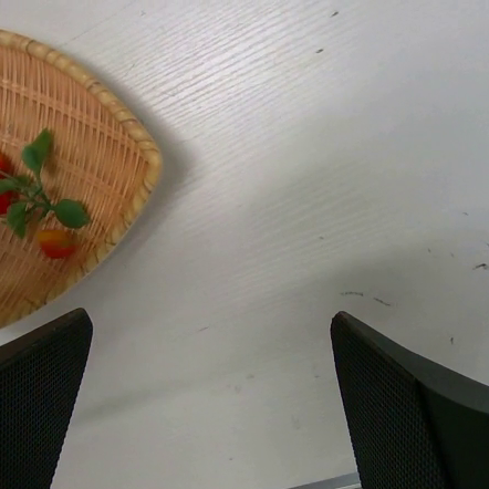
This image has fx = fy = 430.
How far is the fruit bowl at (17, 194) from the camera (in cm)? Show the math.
Actual size ≈ 19.2 cm
Opposite edges: (17, 35), (17, 319)
Size in the image = 319 - 35 = 284 px
Distance = focal length × actual size / size in the image = 430 × 19.2 / 284 = 29.1 cm
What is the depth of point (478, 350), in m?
0.298
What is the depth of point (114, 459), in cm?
39.0
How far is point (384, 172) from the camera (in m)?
0.280
